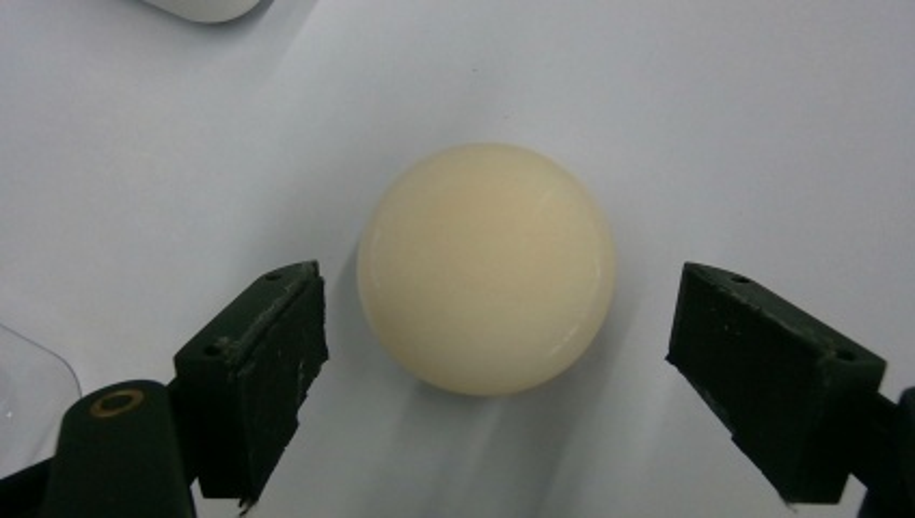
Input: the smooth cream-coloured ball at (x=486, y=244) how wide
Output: 6.3 centimetres
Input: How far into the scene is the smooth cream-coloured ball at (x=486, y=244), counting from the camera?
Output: 11.3 centimetres
